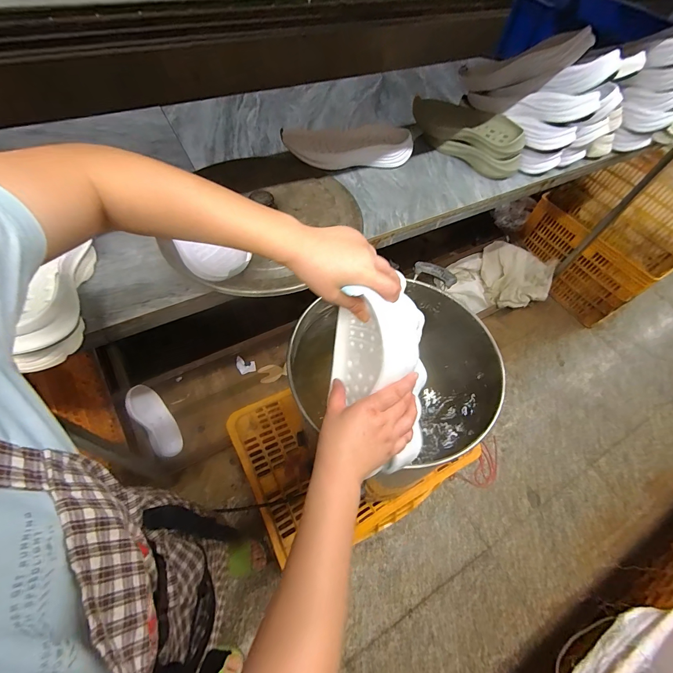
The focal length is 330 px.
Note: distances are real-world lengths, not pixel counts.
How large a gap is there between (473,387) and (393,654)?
974 mm

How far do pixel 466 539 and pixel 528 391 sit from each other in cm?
72.2

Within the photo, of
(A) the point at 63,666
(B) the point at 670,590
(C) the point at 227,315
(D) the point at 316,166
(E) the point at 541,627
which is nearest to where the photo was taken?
(A) the point at 63,666

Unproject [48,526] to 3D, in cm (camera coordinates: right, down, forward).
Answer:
(-16.8, 11.1, 19.2)

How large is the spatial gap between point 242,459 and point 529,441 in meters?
1.21

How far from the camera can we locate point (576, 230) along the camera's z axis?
1633mm

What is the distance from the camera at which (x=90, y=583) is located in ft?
0.65

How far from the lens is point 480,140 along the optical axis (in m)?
0.78

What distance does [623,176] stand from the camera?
1393 mm

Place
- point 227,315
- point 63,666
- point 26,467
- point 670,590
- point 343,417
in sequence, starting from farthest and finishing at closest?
1. point 227,315
2. point 670,590
3. point 343,417
4. point 26,467
5. point 63,666

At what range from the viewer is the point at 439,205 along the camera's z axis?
73.4 cm

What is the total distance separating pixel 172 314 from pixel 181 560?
1.172 feet

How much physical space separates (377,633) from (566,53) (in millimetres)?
1622

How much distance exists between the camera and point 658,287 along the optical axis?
1974 mm

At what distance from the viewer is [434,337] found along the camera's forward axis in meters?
0.74

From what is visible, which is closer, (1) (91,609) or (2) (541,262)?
(1) (91,609)

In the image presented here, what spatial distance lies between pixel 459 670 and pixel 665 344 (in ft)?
6.14

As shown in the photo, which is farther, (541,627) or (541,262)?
(541,262)

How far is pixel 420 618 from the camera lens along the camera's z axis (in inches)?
42.47

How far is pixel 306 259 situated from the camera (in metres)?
0.33

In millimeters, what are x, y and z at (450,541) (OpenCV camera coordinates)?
(417, 751, 1204)

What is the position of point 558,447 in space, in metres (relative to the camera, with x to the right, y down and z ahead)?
(0.968, 0.482, 1.435)

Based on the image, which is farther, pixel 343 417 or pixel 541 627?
pixel 541 627
